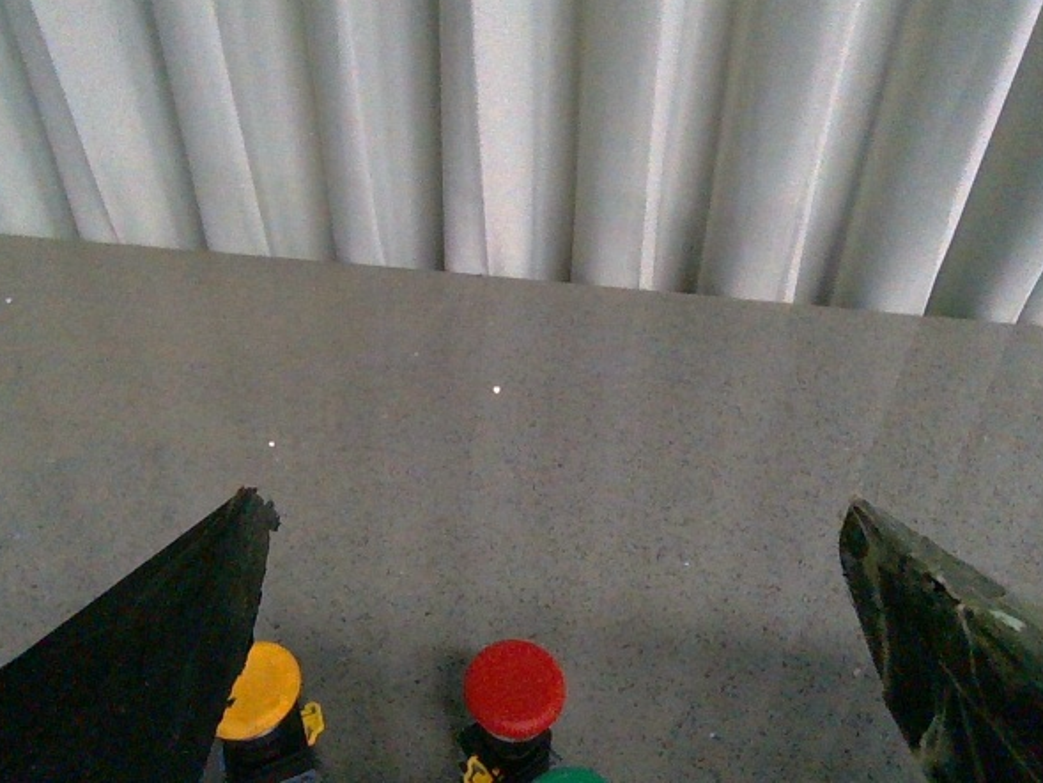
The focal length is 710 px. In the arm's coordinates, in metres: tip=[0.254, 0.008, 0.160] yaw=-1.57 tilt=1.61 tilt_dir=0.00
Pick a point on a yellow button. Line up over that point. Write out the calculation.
Yellow button: at (266, 689)
Going straight down, the gripper lands: below the image
Error right in the image ≈ -0.085 m
Error up in the image ≈ 0.095 m
Image right, in the arm's axes = (cos(yaw), sin(yaw)) = (cos(-1.57), sin(-1.57)) = (0.001, -1.000)
Image up, in the arm's axes = (-sin(yaw), cos(yaw)) = (1.000, 0.001)
Move = error right × image right + error up × image up = -0.085 × (0.001, -1.000) + 0.095 × (1.000, 0.001) = (0.095, 0.085) m
Target = tip + move = (0.254, 0.008) + (0.095, 0.085) = (0.349, 0.093) m
Length of the move = √(0.095² + 0.085²) = 0.127 m
Lined up already (within 0.02 m)? 0.127 ≥ 0.02, so no
